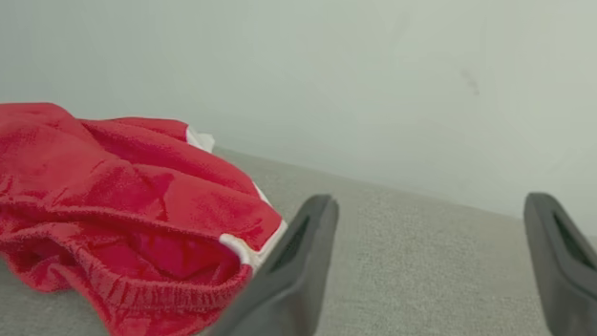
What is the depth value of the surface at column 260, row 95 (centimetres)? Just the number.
63.9
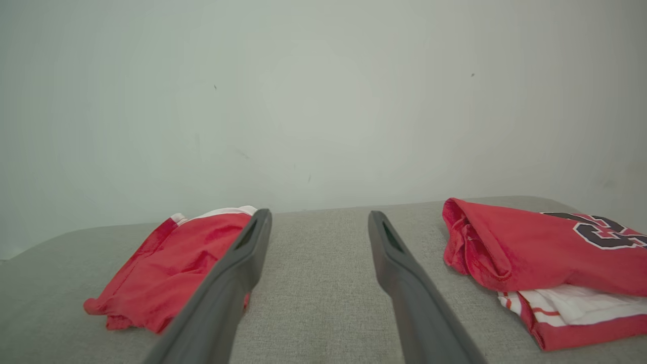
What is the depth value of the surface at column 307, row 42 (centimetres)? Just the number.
51.9
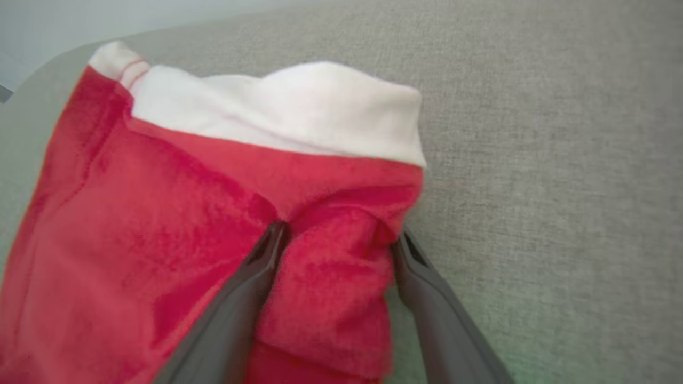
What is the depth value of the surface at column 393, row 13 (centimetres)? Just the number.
14.0
